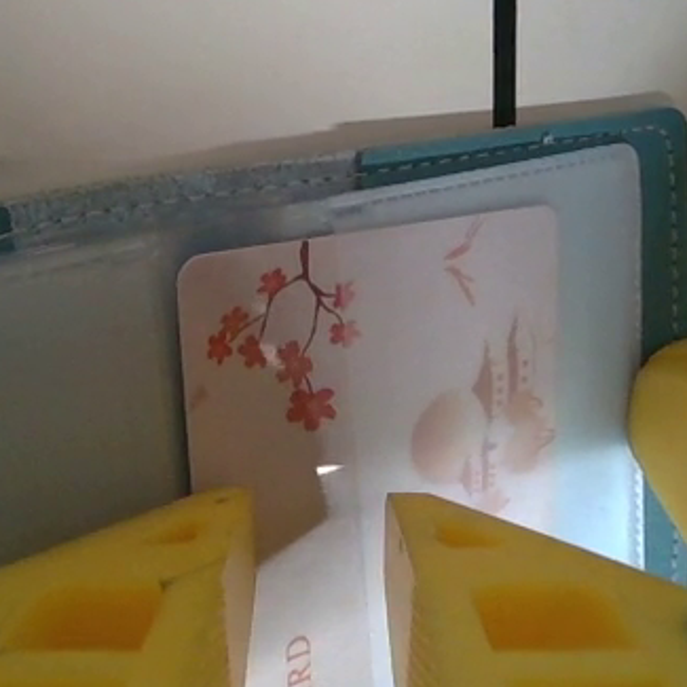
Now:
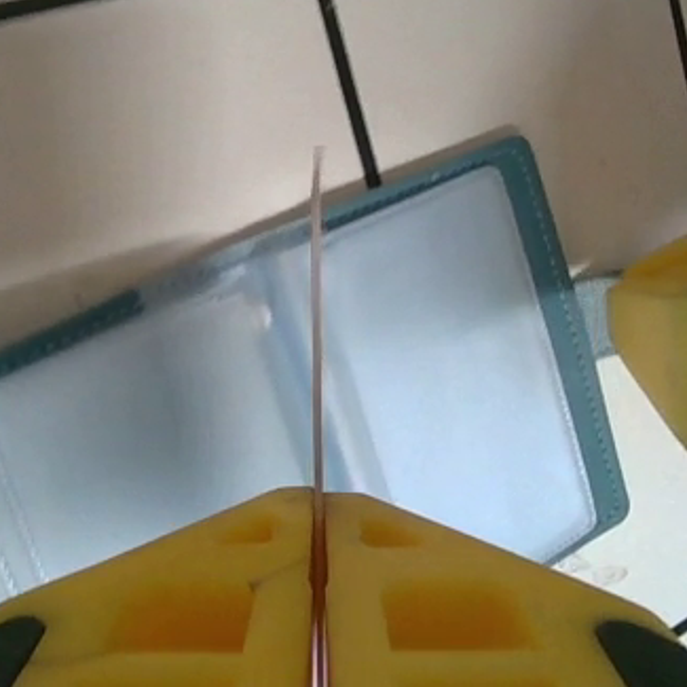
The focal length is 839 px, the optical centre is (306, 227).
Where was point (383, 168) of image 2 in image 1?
[521, 104]
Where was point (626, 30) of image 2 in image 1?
out of view
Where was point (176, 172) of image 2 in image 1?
[208, 18]
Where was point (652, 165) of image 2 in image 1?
out of view
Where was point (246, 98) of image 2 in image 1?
out of view
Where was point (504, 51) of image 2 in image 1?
out of view
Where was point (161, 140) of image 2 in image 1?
out of view
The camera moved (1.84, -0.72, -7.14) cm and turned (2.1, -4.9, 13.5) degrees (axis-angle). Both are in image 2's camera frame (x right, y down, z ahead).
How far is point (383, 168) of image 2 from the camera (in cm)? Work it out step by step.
Match in image 1: (521, 104)
Lens distortion: small
With the camera's turn undone = (521, 104) rotated by (-2.1, 4.9, -13.5) degrees = (565, 76)
Disparity in x = 565 - 383 = 182 px
Pixels from centre = 565 - 306 = 259 px
Depth = (focal length * move right - pixels from centre * move ahead) / disparity = (839 * 1.84 - 259 * (-7.14)) / 182 = (1543.76 - (-1849.26)) / 182 = 3393.02 / 182 = 18.6 cm
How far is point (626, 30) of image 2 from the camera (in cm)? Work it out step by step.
Match in image 1: out of view, so can't triangulate
Estimated depth ~ 21.4 cm
